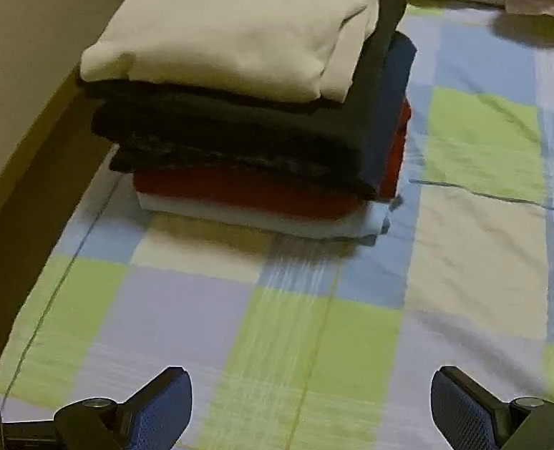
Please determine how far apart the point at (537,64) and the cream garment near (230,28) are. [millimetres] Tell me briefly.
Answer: It's about 489 mm.
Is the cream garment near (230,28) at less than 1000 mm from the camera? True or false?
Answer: true
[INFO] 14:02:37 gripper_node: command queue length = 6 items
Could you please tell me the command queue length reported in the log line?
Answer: The reported command queue length is 6 items.
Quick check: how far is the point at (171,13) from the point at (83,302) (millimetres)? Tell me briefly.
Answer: Somewhere around 321 mm.
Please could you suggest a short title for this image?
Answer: Folded Clothes on Checked Fabric
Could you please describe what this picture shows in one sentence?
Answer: A stack of folded clothes sits on a patchwork-patterned cloth in pastel colours, with the dark tips of a gripper visible at the bottom corners.
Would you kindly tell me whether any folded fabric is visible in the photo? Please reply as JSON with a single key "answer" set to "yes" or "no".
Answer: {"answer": "yes"}
